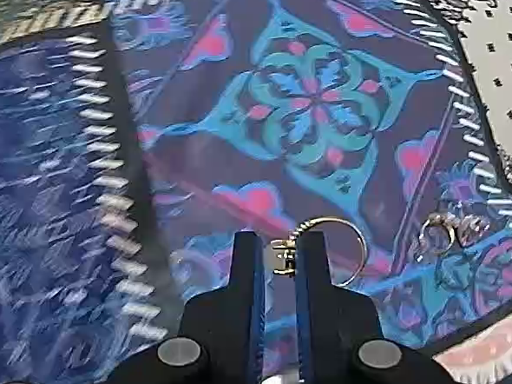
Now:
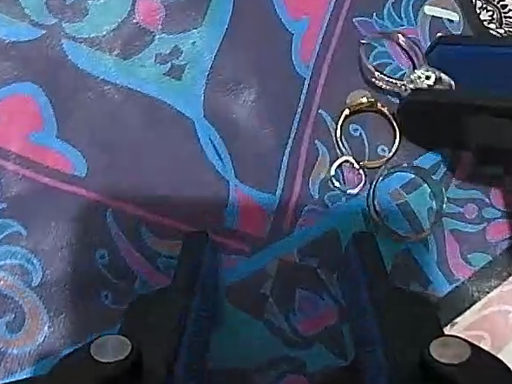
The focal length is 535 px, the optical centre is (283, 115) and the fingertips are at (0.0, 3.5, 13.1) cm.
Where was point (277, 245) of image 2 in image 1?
[392, 279]
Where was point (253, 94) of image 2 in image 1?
[383, 205]
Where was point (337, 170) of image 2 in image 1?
[421, 250]
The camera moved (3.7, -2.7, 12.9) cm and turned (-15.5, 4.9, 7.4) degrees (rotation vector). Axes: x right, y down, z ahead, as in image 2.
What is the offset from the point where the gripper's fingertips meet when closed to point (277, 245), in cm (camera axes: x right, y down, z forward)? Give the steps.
Same point in image 1: (392, 279)
Lens distortion: too large to triangulate
Estimated depth ~ 12.9 cm
Right of the camera = (x - centre x) * depth / focal length = (277 - 283) * 12.9 / 535 = -0.1 cm
Down from the camera = (y - centre y) * depth / focal length = (245 - 115) * 12.9 / 535 = 3.1 cm
From the fingertips = (right, down, depth) - fingertips = (-0.1, 3.1, 12.9) - (0.0, 3.5, 13.1) = (-0.1, -0.4, -0.2) cm
Between the fingers? yes
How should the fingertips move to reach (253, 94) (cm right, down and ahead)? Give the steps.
Same point in image 1: (383, 205)
Lens distortion: small
Corrected for the turn = (383, 205) rotated by (15.5, -4.9, -7.4) degrees = (337, 49)
Disparity in x = 337 - 253 = 84 px
Pixels from centre = 337 - 283 = 54 px
Depth = (focal length * move right - pixels from centre * move ahead) / disparity = (535 * 3.7 - 54 * 12.9) / 84 = (1979.5 - 696.6) / 84 = 1282.9 / 84 = 15.3 cm
Right of the camera = (x - centre x) * depth / focal length = (253 - 283) * 15.3 / 535 = -0.9 cm
Down from the camera = (y - centre y) * depth / focal length = (94 - 115) * 15.3 / 535 = -0.6 cm
From the fingertips = (right, down, depth) - fingertips = (-0.9, -0.6, 15.3) - (0.0, 3.5, 13.1) = (-0.9, -4.1, 2.2) cm
Between the fingers? no
